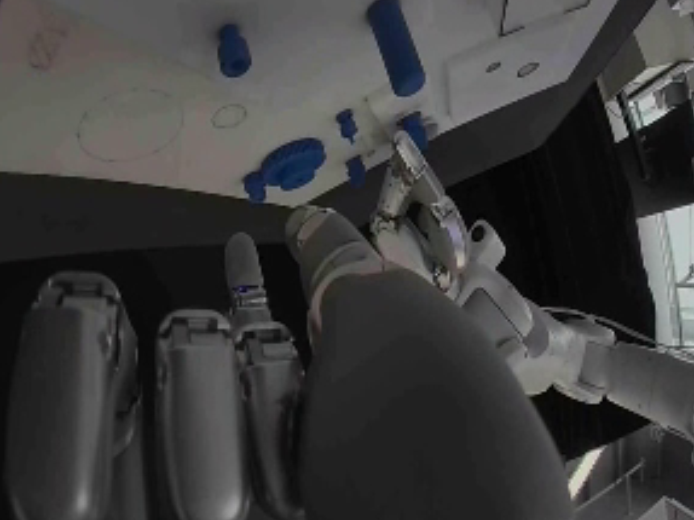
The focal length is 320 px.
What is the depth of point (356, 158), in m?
0.350
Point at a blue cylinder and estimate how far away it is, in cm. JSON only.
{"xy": [385, 15], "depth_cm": 12.4}
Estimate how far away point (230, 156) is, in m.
0.244
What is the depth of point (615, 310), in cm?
111.4
